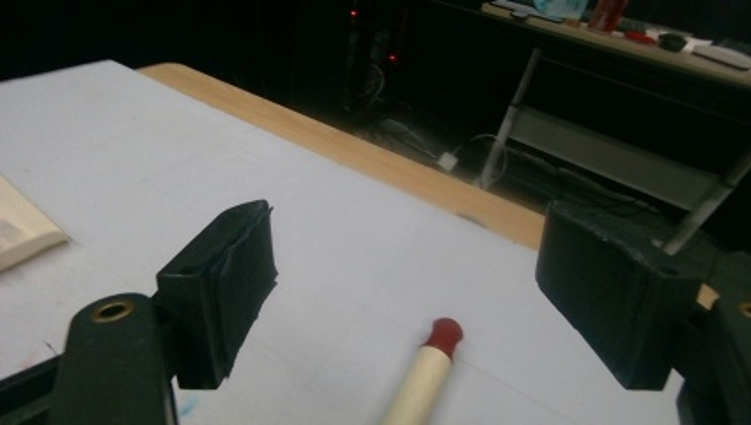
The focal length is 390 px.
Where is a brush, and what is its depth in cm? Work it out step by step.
Location: (425, 372)
Opposite edges: (409, 367), (443, 385)
Span in pixels = √((443 − 409)² + (385 − 367)²) = 38 px
Physical span ≈ 2.2 cm
Depth = focal length × physical span ÷ span in pixels = 390 × 2.2 ÷ 38 = 22.6 cm
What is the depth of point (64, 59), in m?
1.062
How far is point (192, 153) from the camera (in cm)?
40.2
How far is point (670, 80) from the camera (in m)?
0.830
